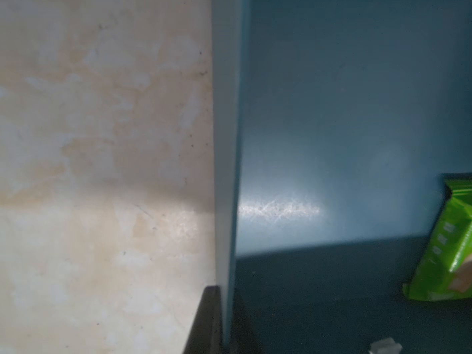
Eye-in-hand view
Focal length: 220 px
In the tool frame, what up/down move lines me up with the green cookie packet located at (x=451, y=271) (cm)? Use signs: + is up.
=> -2.3
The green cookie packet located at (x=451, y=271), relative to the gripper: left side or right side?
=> right
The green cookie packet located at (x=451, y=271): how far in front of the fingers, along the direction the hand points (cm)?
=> 2.4
